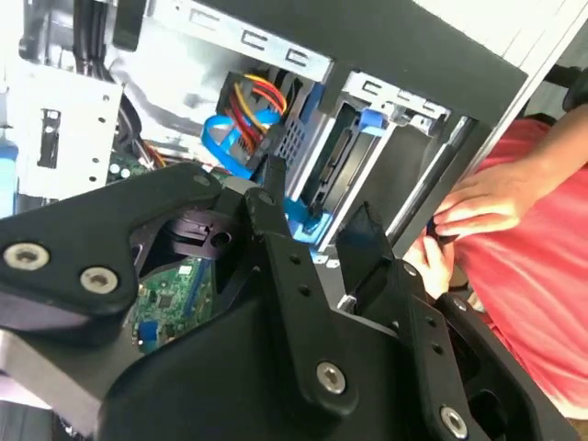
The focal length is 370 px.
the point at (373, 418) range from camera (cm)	7
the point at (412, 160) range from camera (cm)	27
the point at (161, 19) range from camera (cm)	14
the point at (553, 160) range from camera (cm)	55
